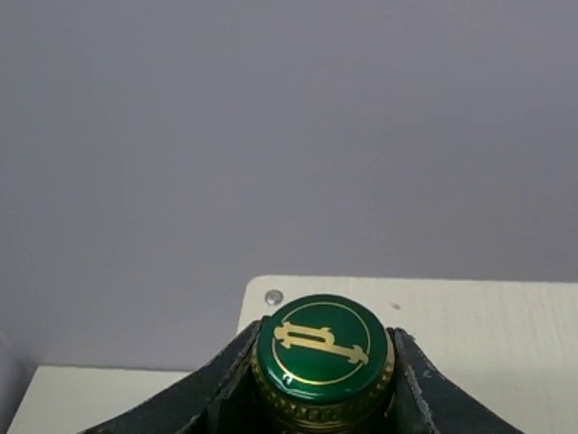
depth of point (280,284)
37.5 cm
Can you tell me whether point (543,427) or point (475,60) is closer to the camera?
Point (543,427)
Which one's further back, point (6,0) or point (192,325)?
Point (192,325)
What distance is point (565,289) from the camera at?
35.1 cm
What's the length of the vector from point (543,427) to point (475,60)?
24.9 cm
How far would I have to move to get from point (290,25) to point (565,289) in a straight line?
25.3 cm
